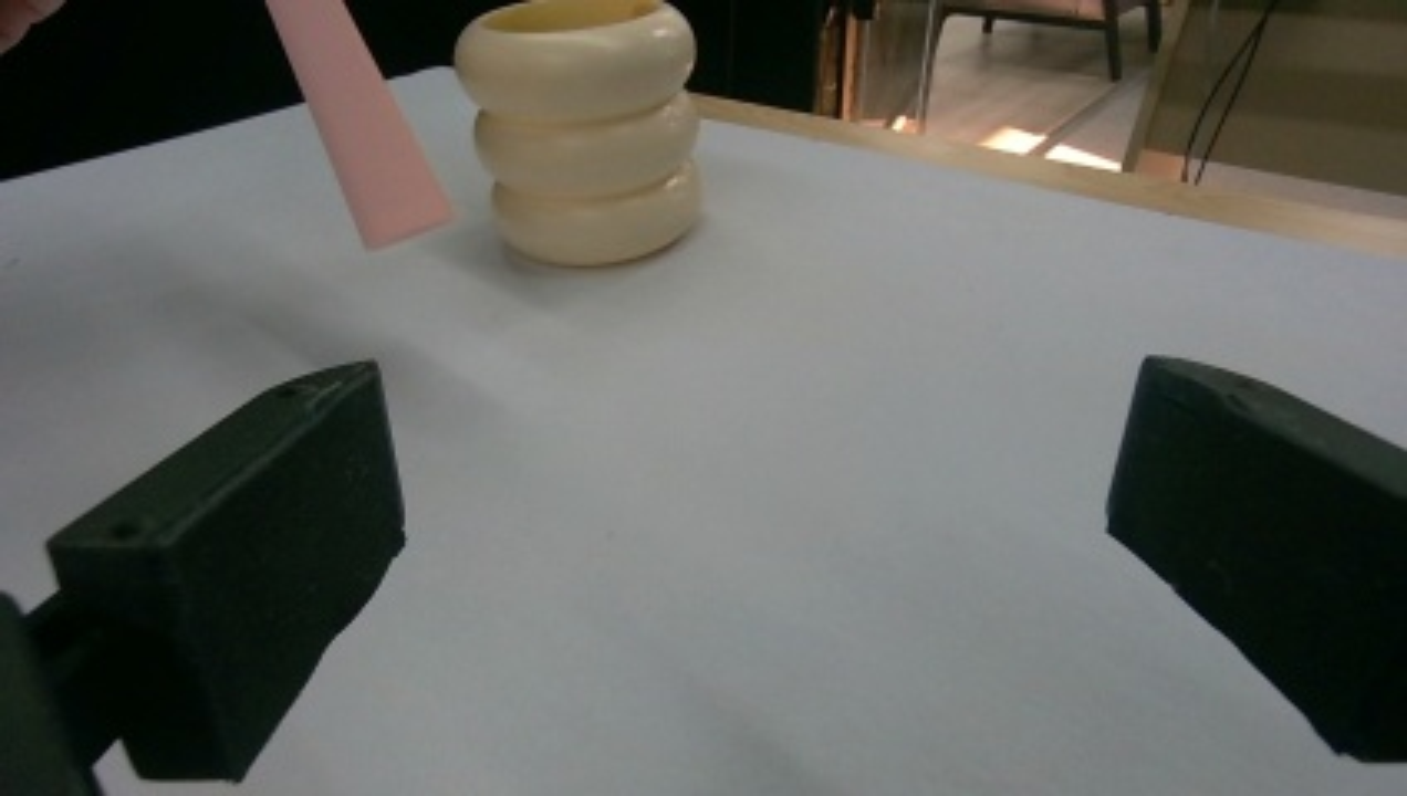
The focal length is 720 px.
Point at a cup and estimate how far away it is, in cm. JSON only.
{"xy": [582, 134], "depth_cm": 29.6}
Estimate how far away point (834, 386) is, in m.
0.254
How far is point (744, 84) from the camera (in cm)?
146.9
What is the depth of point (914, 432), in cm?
23.2
